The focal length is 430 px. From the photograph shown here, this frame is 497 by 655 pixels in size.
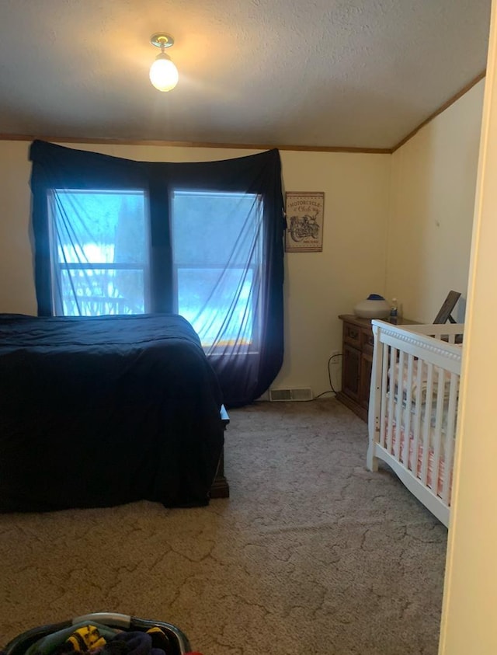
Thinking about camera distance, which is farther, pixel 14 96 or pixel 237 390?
pixel 237 390

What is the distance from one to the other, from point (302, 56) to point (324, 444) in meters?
2.41

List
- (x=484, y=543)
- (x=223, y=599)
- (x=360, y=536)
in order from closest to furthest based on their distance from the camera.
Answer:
1. (x=484, y=543)
2. (x=223, y=599)
3. (x=360, y=536)

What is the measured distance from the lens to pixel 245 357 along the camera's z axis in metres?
3.70

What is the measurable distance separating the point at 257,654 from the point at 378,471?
4.60ft

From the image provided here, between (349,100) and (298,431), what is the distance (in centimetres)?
236

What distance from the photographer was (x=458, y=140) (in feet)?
9.52

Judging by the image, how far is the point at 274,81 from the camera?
2777 millimetres

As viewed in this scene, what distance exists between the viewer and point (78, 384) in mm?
2033

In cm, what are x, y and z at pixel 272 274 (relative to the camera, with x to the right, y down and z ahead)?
(20, -44, 361)

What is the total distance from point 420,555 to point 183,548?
994 mm

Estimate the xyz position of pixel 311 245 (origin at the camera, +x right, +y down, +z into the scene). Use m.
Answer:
(0.54, -0.72, 3.76)

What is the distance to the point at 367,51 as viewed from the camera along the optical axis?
8.12 ft

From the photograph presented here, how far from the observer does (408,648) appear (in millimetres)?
1370

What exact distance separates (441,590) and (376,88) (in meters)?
2.85

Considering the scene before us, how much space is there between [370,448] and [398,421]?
378 millimetres

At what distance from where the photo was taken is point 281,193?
3.60m

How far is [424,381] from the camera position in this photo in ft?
6.93

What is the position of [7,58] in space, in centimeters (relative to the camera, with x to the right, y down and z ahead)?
(-140, -156, 250)

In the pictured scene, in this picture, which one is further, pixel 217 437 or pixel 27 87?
pixel 27 87

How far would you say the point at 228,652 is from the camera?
4.44 ft

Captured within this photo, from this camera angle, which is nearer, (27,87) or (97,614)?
(97,614)

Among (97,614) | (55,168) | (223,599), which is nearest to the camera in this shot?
(97,614)
